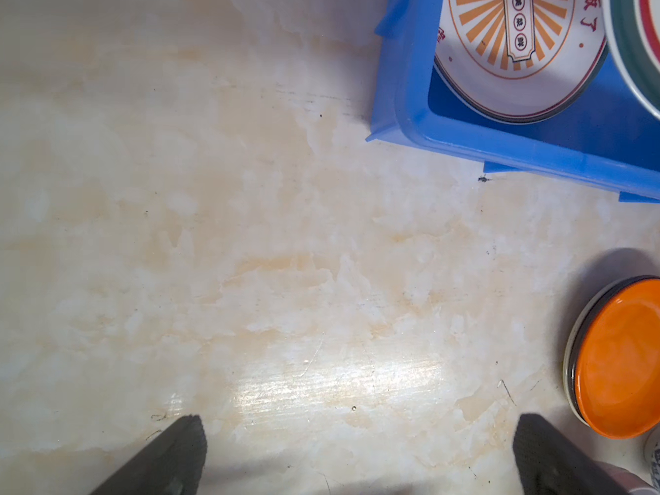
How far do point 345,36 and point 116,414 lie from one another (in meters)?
0.285

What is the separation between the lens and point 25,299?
0.214 metres

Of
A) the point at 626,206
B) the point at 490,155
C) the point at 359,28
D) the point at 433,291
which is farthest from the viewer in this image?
the point at 626,206

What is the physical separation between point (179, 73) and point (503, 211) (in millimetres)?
259

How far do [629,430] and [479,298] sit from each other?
0.215 metres

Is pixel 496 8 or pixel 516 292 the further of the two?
pixel 516 292

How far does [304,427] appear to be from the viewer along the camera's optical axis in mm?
265

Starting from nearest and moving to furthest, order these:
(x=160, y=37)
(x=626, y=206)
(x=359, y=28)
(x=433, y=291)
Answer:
(x=160, y=37) → (x=359, y=28) → (x=433, y=291) → (x=626, y=206)

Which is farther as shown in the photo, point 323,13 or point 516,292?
point 516,292

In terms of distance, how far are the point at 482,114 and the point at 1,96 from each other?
299mm

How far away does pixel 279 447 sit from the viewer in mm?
263

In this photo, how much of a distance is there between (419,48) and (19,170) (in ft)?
0.747

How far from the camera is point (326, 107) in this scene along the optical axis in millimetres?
232

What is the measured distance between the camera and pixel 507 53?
0.807 feet

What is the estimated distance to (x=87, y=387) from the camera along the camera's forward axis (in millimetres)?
228

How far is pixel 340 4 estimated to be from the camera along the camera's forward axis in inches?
8.81

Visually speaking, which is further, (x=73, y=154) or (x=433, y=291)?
(x=433, y=291)

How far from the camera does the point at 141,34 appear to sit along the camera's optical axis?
0.205 metres

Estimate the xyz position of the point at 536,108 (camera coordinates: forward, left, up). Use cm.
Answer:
(25.1, -16.5, 10.3)

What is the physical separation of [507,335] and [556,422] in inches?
4.80

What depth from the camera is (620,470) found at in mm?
296

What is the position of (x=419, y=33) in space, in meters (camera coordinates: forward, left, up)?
(0.144, -0.040, 0.088)

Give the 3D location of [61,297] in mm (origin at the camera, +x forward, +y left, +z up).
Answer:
(218, 164, -29)
